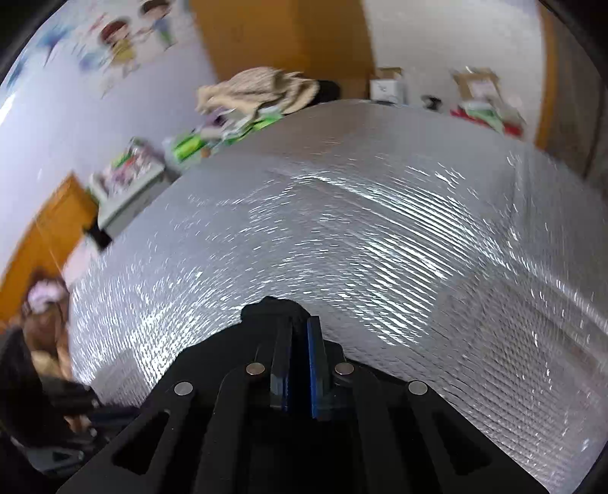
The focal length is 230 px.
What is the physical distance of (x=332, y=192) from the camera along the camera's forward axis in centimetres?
22.7

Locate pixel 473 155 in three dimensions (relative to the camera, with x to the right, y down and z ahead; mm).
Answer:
(222, -138, 224)

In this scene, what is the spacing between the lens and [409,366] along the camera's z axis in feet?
0.395

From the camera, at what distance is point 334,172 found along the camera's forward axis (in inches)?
9.78

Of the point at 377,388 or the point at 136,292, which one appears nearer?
the point at 377,388

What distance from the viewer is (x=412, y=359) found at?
12.2cm

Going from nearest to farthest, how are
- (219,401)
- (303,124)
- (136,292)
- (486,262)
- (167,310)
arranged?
(219,401) < (486,262) < (167,310) < (136,292) < (303,124)

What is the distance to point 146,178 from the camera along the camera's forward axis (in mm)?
848

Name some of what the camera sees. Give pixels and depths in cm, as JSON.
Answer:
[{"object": "foil table", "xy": [380, 227], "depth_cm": 18.7}, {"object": "black garment", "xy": [272, 310], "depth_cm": 15.2}]

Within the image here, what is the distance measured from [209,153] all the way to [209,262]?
71.9 centimetres

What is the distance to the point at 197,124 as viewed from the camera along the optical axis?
1.233 meters

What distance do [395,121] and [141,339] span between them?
1.485 feet

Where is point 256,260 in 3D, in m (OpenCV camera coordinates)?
(-0.040, -0.001, 0.199)

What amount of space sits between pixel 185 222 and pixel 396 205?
0.243 metres

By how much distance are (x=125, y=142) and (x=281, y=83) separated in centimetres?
105.0

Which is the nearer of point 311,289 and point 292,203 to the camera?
point 311,289

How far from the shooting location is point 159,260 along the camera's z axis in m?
0.238

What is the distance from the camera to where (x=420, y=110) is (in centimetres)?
34.1
